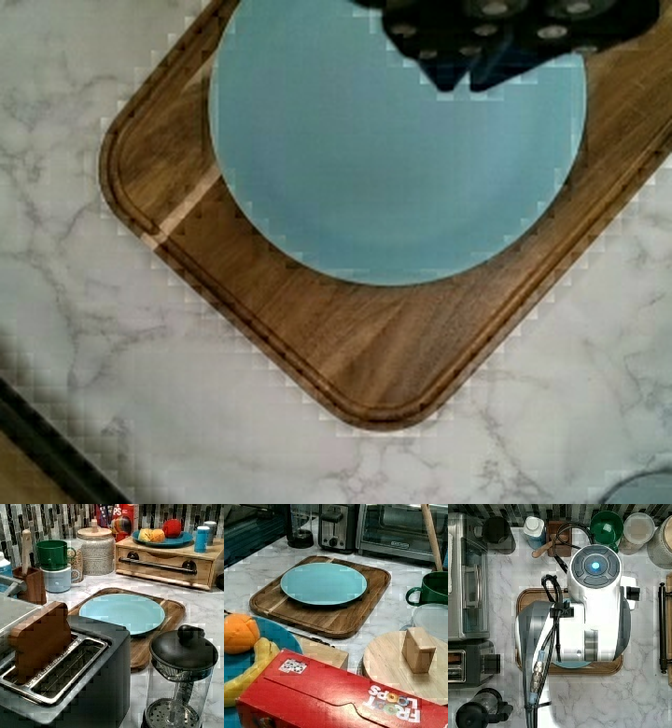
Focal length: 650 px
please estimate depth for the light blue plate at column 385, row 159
46 centimeters.
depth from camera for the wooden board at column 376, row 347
46 centimeters.
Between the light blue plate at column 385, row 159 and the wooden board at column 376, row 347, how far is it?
13 centimeters.
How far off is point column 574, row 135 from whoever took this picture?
42 centimeters.
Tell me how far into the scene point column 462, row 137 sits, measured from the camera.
45 centimeters.
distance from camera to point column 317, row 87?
46 centimeters.
